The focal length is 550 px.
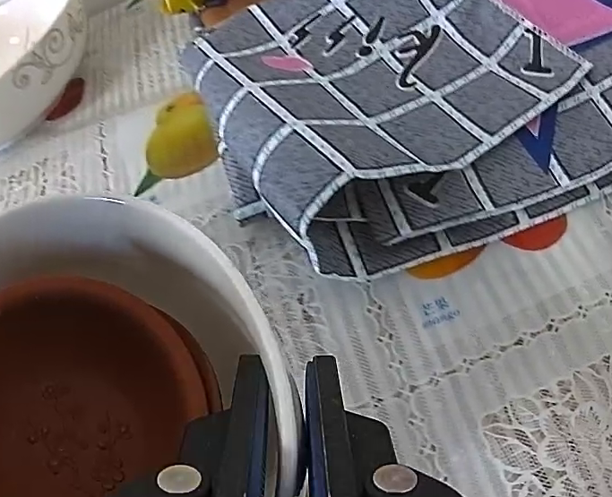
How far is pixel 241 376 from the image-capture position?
10.3cm

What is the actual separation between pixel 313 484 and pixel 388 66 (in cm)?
23.7

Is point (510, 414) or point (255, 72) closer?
point (510, 414)

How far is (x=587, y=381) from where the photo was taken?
197 millimetres

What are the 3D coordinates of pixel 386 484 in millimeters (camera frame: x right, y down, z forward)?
(13, 36, 79)

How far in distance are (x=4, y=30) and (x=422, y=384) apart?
0.459 m

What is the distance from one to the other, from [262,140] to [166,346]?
5.09 inches

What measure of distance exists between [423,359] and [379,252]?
50 millimetres

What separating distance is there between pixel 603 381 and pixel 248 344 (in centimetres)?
15.5

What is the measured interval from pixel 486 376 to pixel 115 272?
149 mm

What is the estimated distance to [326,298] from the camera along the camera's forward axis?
0.807 ft

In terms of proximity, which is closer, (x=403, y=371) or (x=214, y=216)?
(x=403, y=371)

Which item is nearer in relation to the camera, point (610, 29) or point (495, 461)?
point (495, 461)

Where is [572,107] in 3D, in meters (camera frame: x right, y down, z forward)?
(0.131, -0.068, 0.242)

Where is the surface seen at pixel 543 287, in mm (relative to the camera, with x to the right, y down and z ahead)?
(103, 18, 223)

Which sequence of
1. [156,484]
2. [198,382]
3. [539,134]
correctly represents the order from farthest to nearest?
[539,134], [198,382], [156,484]

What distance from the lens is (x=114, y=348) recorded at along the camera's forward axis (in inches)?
4.96

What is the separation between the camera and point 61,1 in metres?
0.387

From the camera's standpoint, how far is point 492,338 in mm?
218

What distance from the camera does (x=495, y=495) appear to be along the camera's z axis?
18.4cm

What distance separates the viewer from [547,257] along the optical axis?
0.230 metres

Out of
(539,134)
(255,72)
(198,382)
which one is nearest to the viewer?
(198,382)

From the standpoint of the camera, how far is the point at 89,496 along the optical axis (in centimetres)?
11.2
